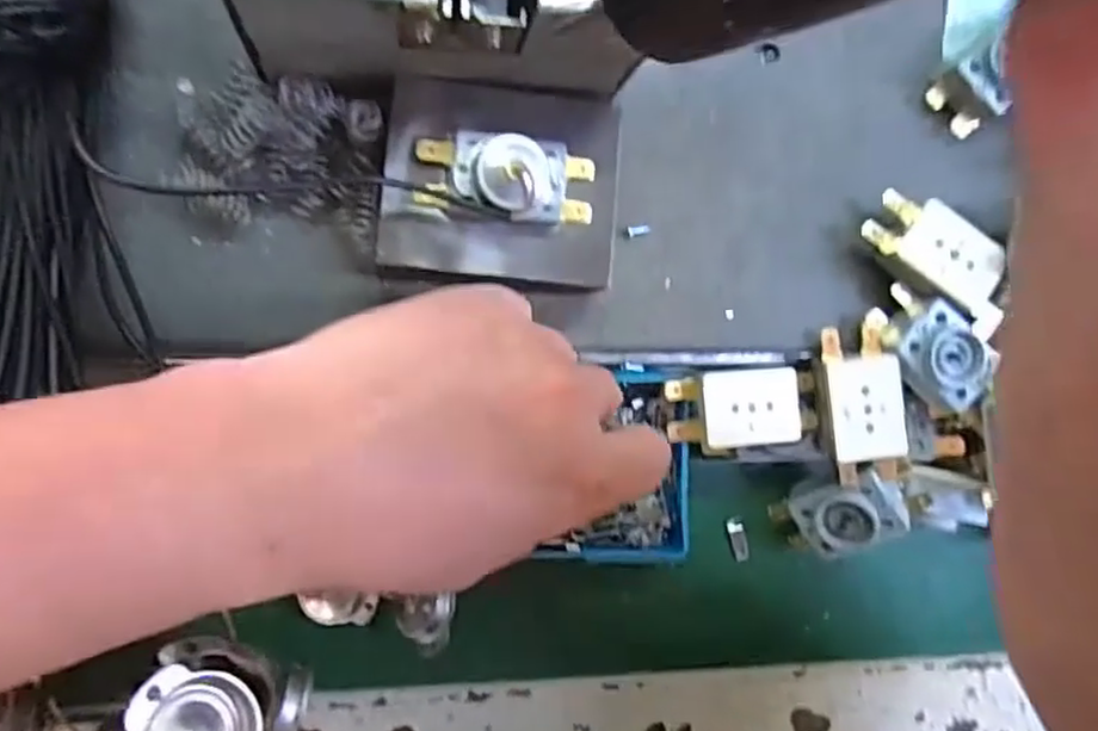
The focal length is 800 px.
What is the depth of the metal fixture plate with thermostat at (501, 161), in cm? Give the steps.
Opposite edges: (382, 172), (616, 198)
True span ≈ 8.1 cm
Apparent span = √((616 - 382)² + (198 - 172)²) = 235 px
Depth = focal length · true span / apparent span = 800 · 8.1 / 235 = 27.6 cm
